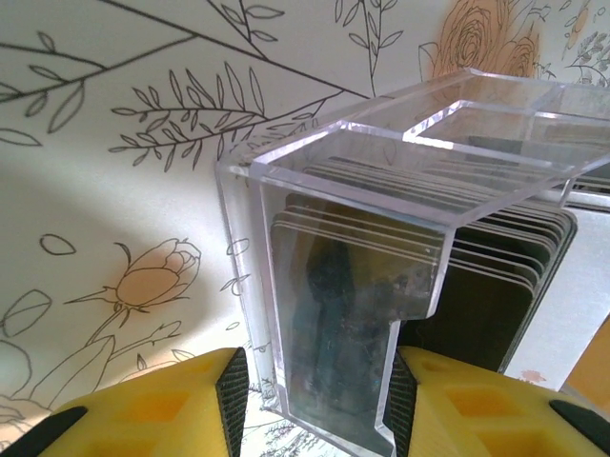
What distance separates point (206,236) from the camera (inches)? Around 3.4 inches
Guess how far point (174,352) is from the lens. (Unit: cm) Around 9.7 centimetres
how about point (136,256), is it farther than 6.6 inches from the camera No
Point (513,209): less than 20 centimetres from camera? Yes
